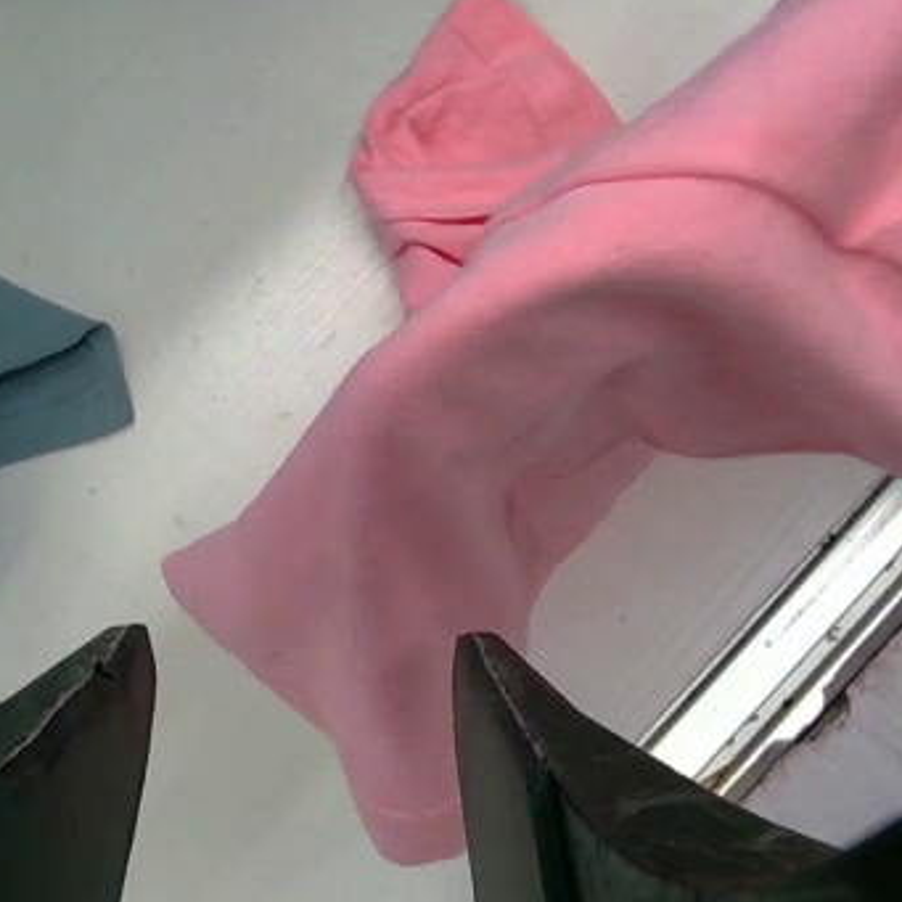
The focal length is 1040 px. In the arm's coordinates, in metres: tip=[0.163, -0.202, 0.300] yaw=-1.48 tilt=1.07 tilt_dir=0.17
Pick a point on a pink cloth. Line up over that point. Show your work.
Pink cloth: pixel (842, 249)
Going straight down, the gripper lands at: (432, 696)
Error right in the picture ~ 0.071 m
Error up in the picture ~ 0.046 m
Picture right, in the arm's axes = (cos(yaw), sin(yaw)) = (cos(-1.48), sin(-1.48)) = (0.091, -0.996)
Picture up, in the arm's axes = (-sin(yaw), cos(yaw)) = (0.996, 0.091)
Move = error right * picture right + error up * picture up = 0.071 * (0.091, -0.996) + 0.046 * (0.996, 0.091) = (0.052, -0.067) m
Goal = tip + move = (0.163, -0.202) + (0.052, -0.067) = (0.215, -0.269) m
Distance to move = sqrt(0.052**2 + (-0.067)**2) = 0.085 m
Lined up before the move (within 0.02 m)? 0.085 >= 0.02, so no
